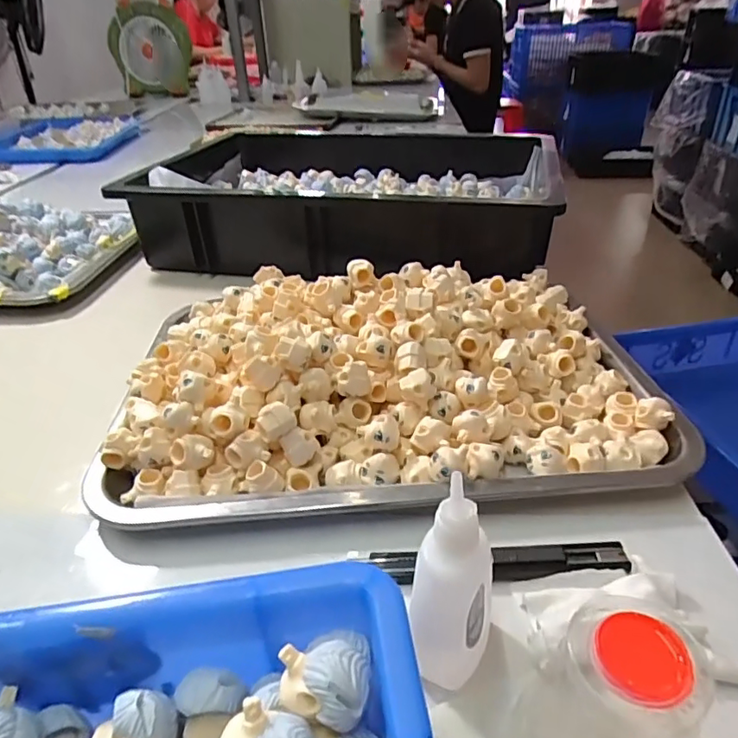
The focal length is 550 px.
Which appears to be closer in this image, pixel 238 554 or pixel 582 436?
pixel 238 554

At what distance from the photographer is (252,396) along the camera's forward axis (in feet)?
1.06

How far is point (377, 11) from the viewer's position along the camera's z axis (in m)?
2.18

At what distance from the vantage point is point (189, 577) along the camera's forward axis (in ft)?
0.90

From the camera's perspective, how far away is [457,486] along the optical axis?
7.51 inches

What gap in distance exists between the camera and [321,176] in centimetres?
74.9

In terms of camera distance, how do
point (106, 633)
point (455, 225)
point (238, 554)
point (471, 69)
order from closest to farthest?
1. point (106, 633)
2. point (238, 554)
3. point (455, 225)
4. point (471, 69)

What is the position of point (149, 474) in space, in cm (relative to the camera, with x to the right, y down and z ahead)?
(-12.2, 5.9, 30.7)

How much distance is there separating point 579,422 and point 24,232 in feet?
1.93

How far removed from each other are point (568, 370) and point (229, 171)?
0.56 metres

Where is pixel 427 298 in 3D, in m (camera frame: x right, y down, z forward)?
(0.039, -0.047, 0.368)

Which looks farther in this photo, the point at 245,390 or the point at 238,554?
the point at 245,390

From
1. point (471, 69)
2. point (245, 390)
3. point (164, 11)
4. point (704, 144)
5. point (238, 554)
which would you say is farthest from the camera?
point (704, 144)

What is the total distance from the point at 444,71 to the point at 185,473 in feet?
6.48

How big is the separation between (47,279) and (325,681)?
20.01 inches

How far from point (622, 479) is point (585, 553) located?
2.00 inches

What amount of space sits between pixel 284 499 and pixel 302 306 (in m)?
0.15

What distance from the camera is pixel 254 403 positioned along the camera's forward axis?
325 millimetres

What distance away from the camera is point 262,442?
1.000 ft

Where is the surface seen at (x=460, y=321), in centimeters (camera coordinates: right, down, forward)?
(6.3, -3.2, 37.8)

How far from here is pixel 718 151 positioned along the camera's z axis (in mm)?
2253

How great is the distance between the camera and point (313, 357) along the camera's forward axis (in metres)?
0.34

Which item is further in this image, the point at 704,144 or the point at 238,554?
the point at 704,144
